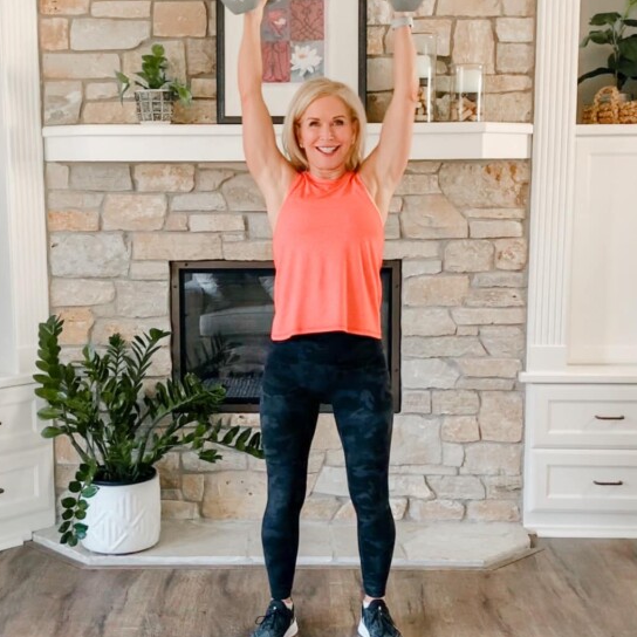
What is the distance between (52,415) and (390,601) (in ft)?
4.20

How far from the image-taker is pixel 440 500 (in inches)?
139

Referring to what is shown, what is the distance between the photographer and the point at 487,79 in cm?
332

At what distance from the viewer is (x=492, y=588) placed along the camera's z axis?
3005mm

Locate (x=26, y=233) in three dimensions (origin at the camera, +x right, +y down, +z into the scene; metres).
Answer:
(-1.03, -0.30, 3.35)

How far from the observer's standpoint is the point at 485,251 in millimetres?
3402

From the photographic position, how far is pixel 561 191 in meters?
3.34

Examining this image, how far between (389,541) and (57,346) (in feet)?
4.59

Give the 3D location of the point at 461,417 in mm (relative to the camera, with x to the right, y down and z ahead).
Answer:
(522, 360, 3484)

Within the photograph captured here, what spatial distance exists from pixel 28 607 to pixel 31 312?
1060mm

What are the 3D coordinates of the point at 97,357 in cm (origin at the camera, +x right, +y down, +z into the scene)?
(-75, 13, 326)

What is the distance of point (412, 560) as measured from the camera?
319 centimetres

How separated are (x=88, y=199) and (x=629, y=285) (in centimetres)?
198

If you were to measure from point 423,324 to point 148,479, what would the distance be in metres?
1.11

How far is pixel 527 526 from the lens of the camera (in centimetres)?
350

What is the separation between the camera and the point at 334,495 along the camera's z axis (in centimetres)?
353

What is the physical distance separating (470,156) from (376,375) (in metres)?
1.12

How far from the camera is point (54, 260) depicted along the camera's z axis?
3406 millimetres

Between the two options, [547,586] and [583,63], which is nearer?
[547,586]
